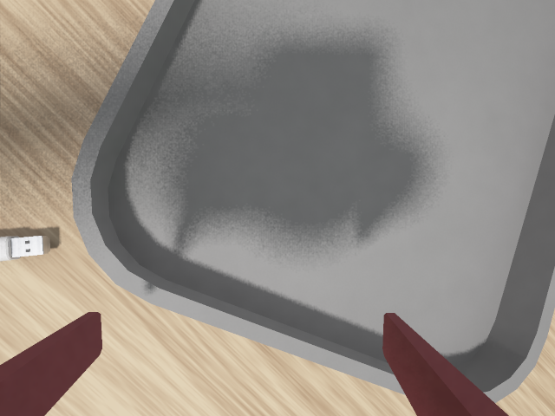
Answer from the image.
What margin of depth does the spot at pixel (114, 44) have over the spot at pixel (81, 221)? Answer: around 3.5 cm
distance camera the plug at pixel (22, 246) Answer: around 14.5 cm
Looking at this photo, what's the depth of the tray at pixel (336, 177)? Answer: around 18.4 cm
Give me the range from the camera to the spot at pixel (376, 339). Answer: around 18.2 cm
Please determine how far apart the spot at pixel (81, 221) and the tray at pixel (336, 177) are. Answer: around 12.0 cm
